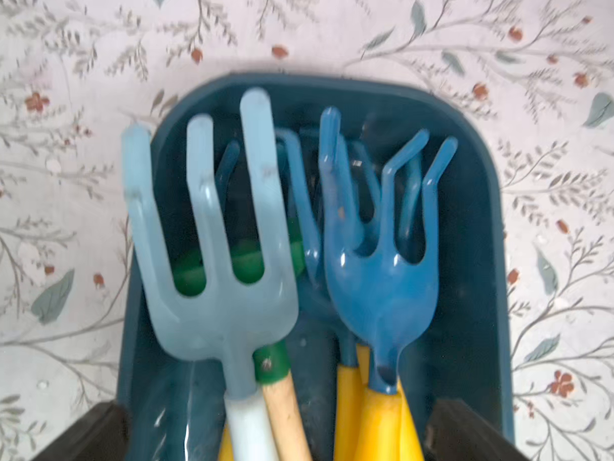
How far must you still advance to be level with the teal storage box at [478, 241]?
7.9 centimetres
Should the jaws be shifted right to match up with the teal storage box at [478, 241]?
yes
